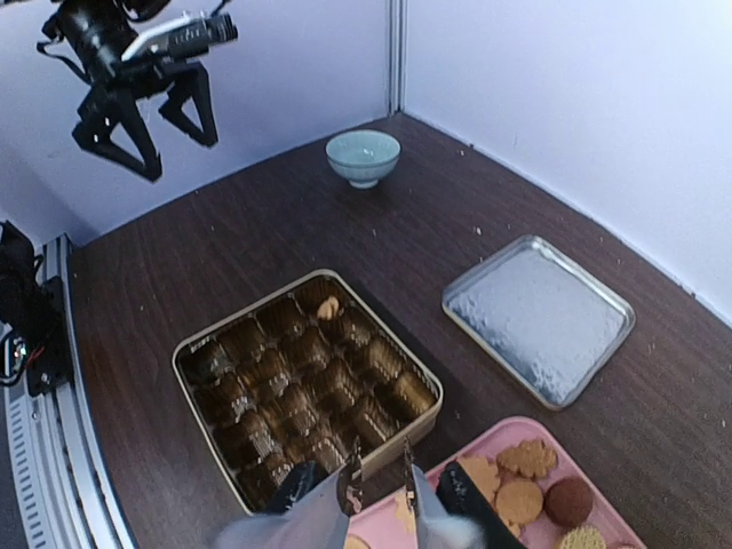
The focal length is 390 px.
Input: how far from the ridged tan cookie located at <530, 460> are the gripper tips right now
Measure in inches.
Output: 10.4 inches.
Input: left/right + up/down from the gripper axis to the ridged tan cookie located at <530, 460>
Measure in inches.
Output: 5.3 inches to the right, 7.1 inches down.
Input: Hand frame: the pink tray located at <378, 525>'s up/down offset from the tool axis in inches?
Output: 8.0 inches down.
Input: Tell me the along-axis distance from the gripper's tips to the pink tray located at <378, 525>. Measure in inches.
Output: 3.9 inches.
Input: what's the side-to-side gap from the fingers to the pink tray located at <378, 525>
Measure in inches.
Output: 0.1 inches to the right.
